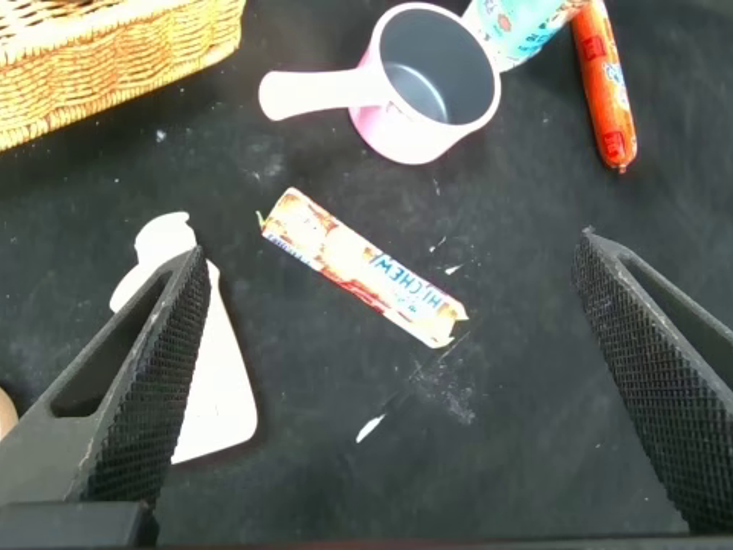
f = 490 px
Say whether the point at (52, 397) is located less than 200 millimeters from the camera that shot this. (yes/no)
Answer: Yes.
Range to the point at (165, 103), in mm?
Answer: Approx. 277 millimeters.
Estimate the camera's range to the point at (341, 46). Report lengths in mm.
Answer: Approx. 338 millimeters.
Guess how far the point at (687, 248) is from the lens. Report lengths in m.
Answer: Approx. 0.430 meters.
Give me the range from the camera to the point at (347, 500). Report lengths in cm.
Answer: Approx. 25.6 centimeters.
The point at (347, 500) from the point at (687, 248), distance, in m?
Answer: Approx. 0.363 meters.
